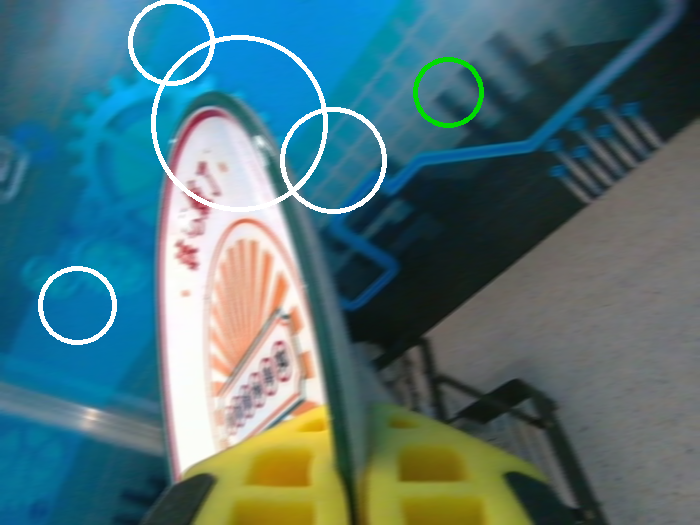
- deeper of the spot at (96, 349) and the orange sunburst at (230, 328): spot at (96, 349)
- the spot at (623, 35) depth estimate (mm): 493
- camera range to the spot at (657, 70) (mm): 520
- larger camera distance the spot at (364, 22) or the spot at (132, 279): spot at (132, 279)
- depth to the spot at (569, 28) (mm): 485
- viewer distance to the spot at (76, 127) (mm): 525
